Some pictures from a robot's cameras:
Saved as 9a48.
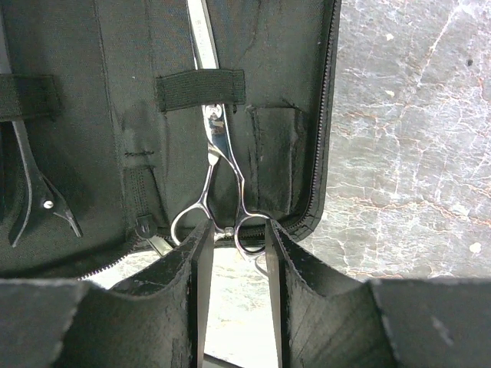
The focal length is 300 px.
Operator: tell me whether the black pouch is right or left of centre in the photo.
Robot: left
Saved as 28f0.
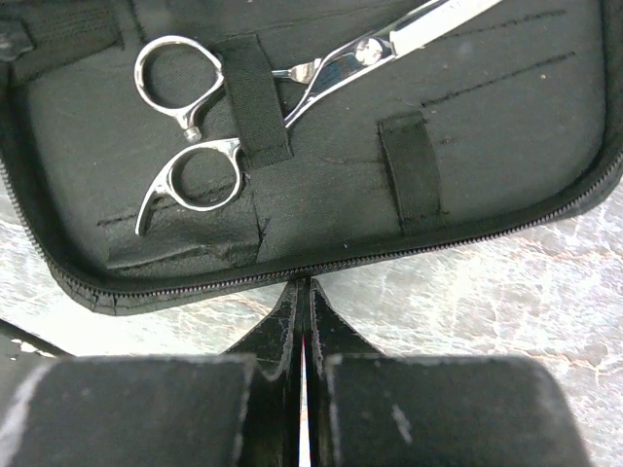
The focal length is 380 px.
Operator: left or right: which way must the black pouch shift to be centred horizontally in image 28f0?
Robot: left
